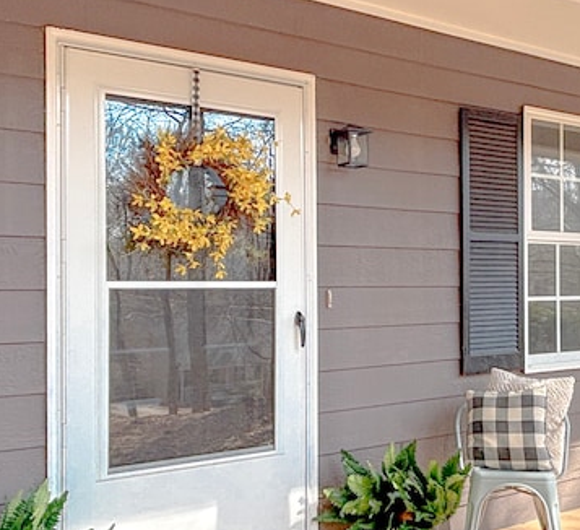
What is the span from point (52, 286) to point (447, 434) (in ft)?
6.18

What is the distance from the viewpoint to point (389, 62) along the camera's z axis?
312cm

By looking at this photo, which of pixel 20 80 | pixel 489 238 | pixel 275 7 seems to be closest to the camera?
pixel 20 80

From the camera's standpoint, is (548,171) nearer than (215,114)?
No

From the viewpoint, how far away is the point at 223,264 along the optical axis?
2.69 m

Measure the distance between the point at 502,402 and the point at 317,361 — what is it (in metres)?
0.80

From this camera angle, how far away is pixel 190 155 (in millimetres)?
2621

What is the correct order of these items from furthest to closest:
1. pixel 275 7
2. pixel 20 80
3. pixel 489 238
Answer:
pixel 489 238, pixel 275 7, pixel 20 80

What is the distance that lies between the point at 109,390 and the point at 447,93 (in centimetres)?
202

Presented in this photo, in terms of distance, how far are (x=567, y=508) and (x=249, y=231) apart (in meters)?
2.34

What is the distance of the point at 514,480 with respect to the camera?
9.12ft

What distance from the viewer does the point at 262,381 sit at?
278 centimetres

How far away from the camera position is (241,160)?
2.70 meters

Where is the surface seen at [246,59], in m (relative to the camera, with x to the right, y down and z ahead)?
(-0.17, -0.80, 2.75)

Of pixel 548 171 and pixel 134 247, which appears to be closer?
pixel 134 247

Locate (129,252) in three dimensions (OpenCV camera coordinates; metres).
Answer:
(-0.57, -0.04, 2.54)

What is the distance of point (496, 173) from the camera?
3.45 meters

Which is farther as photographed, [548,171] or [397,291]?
[548,171]

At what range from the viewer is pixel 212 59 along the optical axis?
268 cm

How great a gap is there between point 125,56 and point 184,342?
104 centimetres

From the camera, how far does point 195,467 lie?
262 centimetres

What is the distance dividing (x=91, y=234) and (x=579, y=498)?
2904 mm

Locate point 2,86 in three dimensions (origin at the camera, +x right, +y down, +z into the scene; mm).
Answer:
(-921, -571, 2327)
